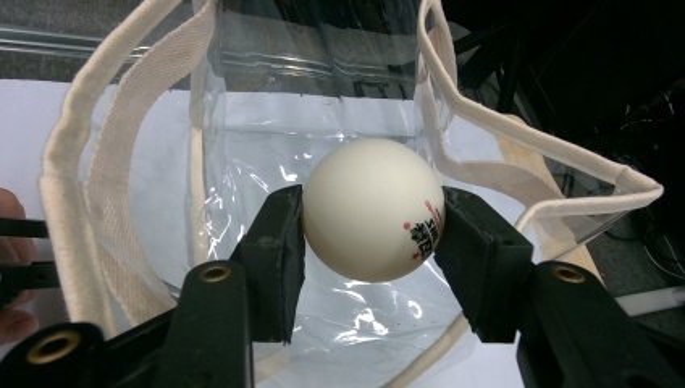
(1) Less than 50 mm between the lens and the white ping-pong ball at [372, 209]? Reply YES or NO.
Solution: NO.
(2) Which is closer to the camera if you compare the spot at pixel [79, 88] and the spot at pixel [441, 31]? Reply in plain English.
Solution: the spot at pixel [79, 88]
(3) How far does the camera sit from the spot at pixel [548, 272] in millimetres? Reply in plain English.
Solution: Roughly 68 mm.
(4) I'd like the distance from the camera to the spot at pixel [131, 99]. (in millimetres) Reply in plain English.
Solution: Maybe 154 mm.
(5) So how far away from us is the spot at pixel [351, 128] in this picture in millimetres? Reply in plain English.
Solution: 374 mm from the camera.
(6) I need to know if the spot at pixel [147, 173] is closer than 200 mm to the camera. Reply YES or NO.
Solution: NO.
